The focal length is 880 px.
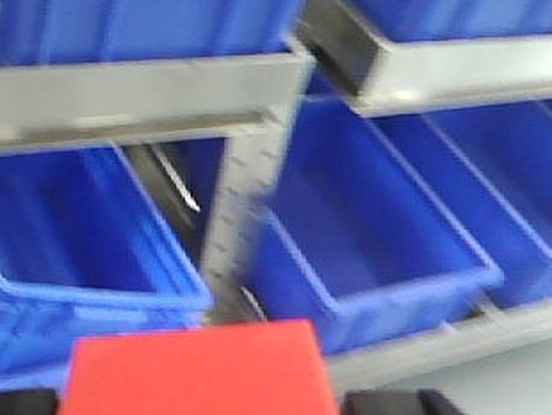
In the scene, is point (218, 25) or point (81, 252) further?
point (81, 252)

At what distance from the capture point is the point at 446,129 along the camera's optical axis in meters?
1.871

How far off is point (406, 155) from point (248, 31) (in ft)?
2.800

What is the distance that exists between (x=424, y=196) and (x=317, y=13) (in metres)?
0.473

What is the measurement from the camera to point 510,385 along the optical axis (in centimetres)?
191.4

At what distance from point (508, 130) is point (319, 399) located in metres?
1.883

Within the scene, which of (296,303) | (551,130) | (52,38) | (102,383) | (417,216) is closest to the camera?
(102,383)

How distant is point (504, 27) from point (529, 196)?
0.785 metres

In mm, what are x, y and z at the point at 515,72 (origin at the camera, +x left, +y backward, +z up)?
(-317, -1218, 181)

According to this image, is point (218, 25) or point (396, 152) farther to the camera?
point (396, 152)

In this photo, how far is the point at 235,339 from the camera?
11.4 centimetres

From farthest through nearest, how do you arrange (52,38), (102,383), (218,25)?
(218,25) → (52,38) → (102,383)

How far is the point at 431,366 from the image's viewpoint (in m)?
1.503

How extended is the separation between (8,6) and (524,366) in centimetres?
150.5

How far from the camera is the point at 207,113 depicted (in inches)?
38.34

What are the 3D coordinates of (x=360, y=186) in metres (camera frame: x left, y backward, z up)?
(-0.156, -1.658, 0.040)

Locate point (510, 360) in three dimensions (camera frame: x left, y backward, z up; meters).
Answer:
(-0.503, -1.973, -0.332)

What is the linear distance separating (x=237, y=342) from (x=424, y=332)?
139.0cm

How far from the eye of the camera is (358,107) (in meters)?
1.111

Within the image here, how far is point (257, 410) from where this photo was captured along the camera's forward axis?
100 mm

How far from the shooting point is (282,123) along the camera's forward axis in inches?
40.68

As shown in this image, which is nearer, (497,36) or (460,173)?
(497,36)

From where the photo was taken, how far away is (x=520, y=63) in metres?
1.211
